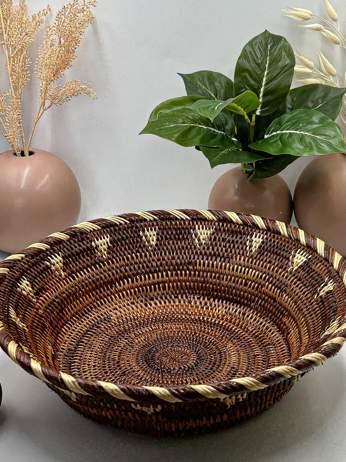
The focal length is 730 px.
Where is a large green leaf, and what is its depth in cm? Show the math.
Position in the image: (194, 129)
Edges: (147, 124), (234, 133)
Apparent span = sqrt((234 - 147)**2 + (133 - 124)**2) = 87 px
Actual span ~ 11.8 cm
Depth = focal length * actual span / apparent span = 730 * 11.8 / 87 = 99.0 cm
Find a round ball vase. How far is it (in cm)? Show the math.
Position in the image: (252, 195)
Edges: (211, 189), (291, 203)
Apparent span = sqrt((291 - 211)**2 + (203 - 189)**2) = 81 px
Actual span ~ 11.7 cm
Depth = focal length * actual span / apparent span = 730 * 11.7 / 81 = 105.4 cm
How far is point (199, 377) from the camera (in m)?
0.85
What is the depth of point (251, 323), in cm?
93.7
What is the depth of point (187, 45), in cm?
111.6
